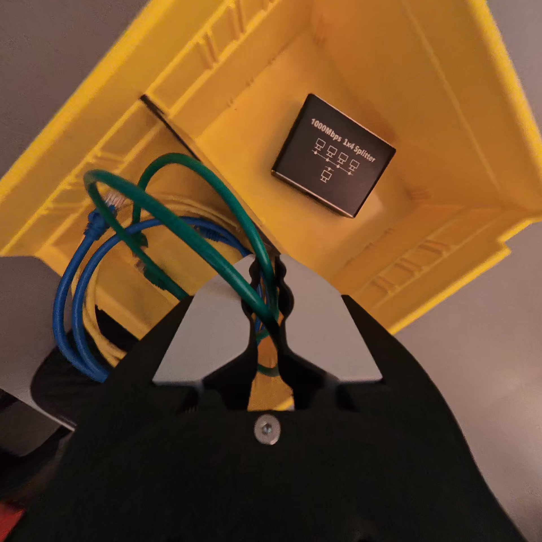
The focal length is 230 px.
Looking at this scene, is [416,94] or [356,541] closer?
[356,541]

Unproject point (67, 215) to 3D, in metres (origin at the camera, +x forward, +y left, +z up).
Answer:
(0.165, 0.148, 0.040)

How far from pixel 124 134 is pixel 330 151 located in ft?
0.476

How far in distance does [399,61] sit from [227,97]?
12.3 centimetres

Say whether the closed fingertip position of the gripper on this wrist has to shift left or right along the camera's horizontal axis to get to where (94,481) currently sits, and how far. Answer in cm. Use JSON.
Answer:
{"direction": "left", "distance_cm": 3.2}

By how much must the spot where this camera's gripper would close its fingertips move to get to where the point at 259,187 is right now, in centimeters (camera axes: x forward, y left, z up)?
(6.9, 1.0, 7.2)

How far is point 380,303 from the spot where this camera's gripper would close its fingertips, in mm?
93

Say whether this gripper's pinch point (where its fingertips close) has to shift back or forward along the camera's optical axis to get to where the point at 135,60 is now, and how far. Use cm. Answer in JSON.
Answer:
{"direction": "back", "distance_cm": 3.7}

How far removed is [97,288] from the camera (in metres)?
0.189

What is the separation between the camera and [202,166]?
4.67 inches

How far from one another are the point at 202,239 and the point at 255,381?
158 millimetres

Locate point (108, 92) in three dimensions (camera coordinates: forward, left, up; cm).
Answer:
(11.2, 8.0, 8.8)

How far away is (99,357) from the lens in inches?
9.47

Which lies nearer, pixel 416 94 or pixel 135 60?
pixel 135 60

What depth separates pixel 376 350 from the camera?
0.072m

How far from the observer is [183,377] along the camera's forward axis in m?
0.065

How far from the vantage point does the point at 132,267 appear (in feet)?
0.767

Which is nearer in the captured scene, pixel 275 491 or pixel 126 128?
pixel 275 491

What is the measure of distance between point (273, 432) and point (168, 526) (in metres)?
0.023

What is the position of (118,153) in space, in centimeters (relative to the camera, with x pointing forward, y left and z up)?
(15.1, 10.2, 7.8)

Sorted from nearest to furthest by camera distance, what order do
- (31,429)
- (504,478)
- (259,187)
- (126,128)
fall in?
(126,128), (259,187), (504,478), (31,429)

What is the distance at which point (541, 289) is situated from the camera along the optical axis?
26.2 cm

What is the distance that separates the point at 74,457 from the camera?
0.049 m

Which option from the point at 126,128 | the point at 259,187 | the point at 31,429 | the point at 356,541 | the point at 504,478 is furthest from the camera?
the point at 31,429

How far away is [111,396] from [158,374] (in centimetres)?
1.2

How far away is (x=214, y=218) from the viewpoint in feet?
0.687

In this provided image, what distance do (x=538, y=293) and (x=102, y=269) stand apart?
1.527 feet
